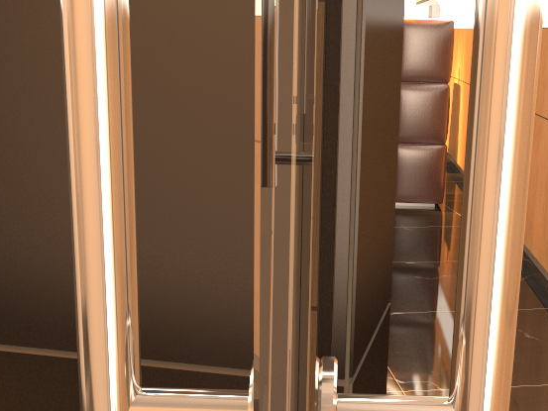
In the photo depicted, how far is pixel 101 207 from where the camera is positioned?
33 centimetres

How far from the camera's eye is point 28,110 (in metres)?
1.24

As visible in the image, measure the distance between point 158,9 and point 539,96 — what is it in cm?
452

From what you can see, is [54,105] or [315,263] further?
[54,105]

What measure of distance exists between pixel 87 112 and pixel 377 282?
1.09m

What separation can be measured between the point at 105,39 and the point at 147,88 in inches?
34.6

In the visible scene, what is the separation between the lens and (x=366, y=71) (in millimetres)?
1138

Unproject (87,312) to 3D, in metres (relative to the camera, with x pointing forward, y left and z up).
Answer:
(0.34, 0.07, -0.04)

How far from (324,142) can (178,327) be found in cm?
96

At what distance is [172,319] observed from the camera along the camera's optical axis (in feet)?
4.08

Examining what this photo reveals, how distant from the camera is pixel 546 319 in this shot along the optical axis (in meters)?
4.38

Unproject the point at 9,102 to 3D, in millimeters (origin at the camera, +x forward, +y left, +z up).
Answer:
(1246, 361, 139)

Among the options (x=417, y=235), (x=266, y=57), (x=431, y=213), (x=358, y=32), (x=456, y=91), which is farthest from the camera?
(x=456, y=91)

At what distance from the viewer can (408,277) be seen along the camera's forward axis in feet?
16.8

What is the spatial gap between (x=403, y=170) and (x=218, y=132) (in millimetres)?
6093

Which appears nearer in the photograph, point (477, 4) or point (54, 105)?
point (477, 4)

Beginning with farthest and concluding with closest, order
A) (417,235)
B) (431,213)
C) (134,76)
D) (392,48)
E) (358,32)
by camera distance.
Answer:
1. (431,213)
2. (417,235)
3. (392,48)
4. (134,76)
5. (358,32)

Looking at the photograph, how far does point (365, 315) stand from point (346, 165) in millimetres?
256

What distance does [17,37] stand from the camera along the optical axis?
122cm

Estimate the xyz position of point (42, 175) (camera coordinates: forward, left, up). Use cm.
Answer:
(125, 32, 4)

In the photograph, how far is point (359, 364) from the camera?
4.19 ft

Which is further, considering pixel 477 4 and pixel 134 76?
pixel 134 76

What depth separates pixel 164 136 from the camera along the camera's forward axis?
3.92ft
